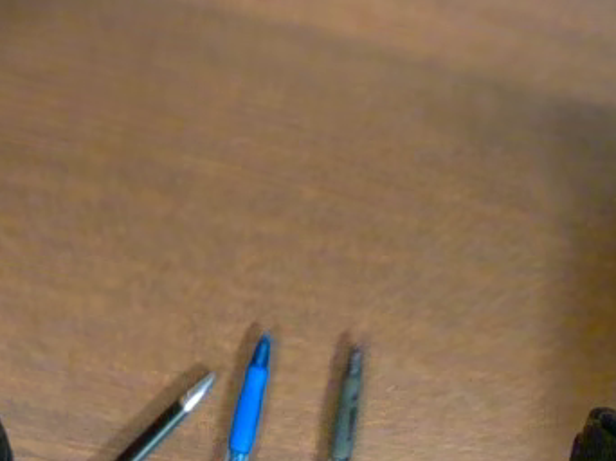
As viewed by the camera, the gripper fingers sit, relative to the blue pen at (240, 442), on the right.
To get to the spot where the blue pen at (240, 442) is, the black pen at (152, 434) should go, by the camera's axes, 4.2 cm to the right, 0.4 cm down and 0.2 cm forward.
